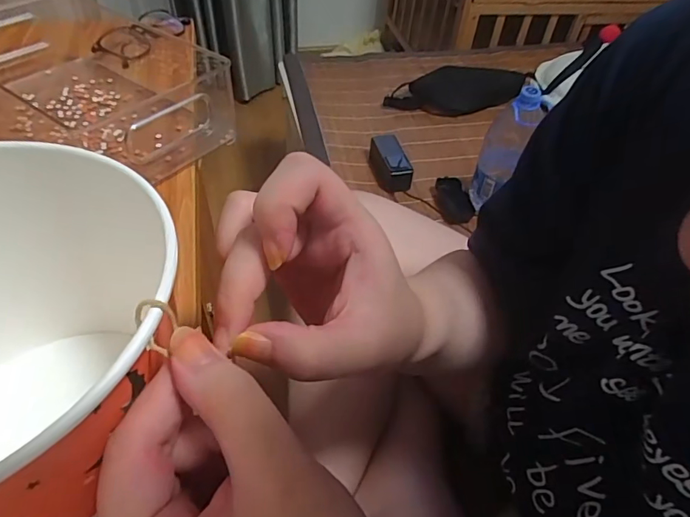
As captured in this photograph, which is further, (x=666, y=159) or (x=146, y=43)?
(x=146, y=43)

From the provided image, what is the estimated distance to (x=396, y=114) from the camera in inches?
43.73

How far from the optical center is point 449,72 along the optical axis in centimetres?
117.8

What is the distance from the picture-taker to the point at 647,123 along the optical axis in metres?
0.246

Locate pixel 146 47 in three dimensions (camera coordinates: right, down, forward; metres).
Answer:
(-0.243, -0.259, 0.583)

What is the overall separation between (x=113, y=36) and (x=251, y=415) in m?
0.574

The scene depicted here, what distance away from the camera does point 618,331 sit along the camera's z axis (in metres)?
0.294

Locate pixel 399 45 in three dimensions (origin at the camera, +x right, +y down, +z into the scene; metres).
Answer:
(0.222, -0.868, 1.941)

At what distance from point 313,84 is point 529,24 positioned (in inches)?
26.17

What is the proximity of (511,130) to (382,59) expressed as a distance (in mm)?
590

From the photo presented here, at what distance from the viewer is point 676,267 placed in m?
0.250

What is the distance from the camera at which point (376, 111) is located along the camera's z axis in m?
1.122

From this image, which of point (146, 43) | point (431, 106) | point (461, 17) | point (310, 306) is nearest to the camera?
point (310, 306)

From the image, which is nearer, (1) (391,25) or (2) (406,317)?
(2) (406,317)

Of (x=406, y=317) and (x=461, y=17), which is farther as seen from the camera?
(x=461, y=17)

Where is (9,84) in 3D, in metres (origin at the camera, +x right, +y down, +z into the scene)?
(-0.350, -0.182, 0.497)

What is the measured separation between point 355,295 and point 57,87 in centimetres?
50.8

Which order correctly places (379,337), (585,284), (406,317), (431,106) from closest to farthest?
(379,337)
(406,317)
(585,284)
(431,106)

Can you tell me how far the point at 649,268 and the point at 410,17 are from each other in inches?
63.82

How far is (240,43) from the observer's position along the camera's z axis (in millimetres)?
1745

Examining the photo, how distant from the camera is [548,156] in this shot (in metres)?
0.292

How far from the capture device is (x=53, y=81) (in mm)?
530

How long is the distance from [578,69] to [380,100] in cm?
47.3
